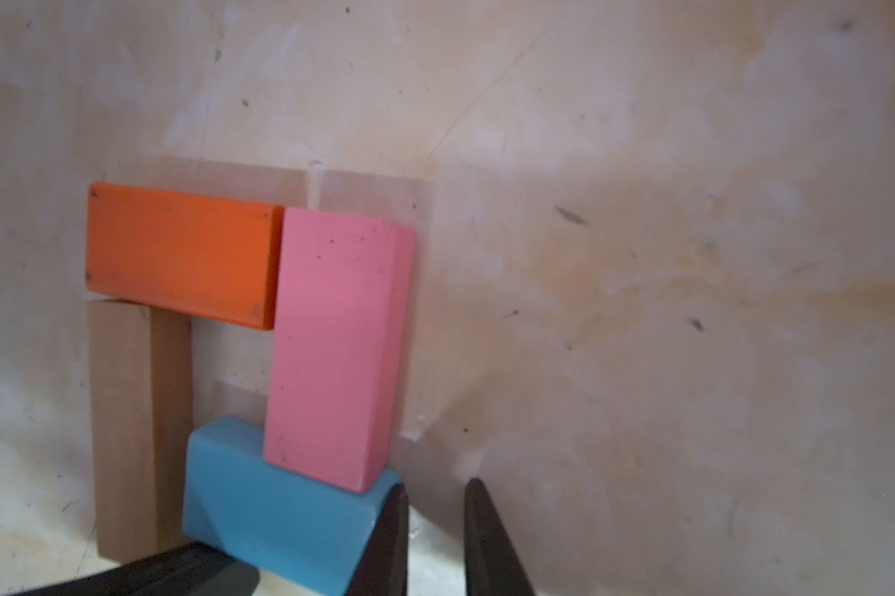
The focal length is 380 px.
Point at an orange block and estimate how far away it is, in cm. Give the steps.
Pixel: (182, 253)
Edges: (174, 309), (189, 195)
Span in pixels = √((189 − 174)² + (309 − 195)²) = 115 px
True span ≈ 2.8 cm
Depth = focal length × true span / span in pixels = 380 × 2.8 / 115 = 9.3 cm
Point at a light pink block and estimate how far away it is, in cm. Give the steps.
Pixel: (347, 256)
Edges: (318, 479), (351, 215)
Span in pixels = √((351 − 318)² + (479 − 215)²) = 266 px
True span ≈ 6.0 cm
Depth = focal length × true span / span in pixels = 380 × 6.0 / 266 = 8.6 cm
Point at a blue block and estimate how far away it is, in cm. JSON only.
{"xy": [287, 523], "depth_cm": 9.6}
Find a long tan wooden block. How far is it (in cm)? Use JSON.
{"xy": [141, 338], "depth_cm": 10.6}
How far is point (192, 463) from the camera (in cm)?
10.3
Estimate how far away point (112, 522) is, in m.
0.115
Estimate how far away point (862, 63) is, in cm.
7.1
